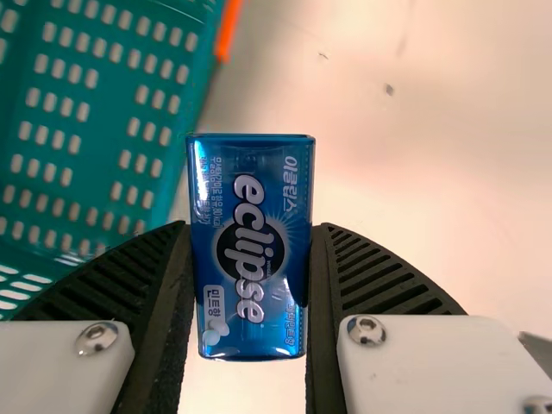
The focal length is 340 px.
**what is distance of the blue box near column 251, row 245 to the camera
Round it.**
11 centimetres

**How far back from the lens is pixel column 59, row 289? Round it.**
8 centimetres

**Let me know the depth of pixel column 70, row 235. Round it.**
25 centimetres

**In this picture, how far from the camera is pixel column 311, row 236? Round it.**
11 centimetres

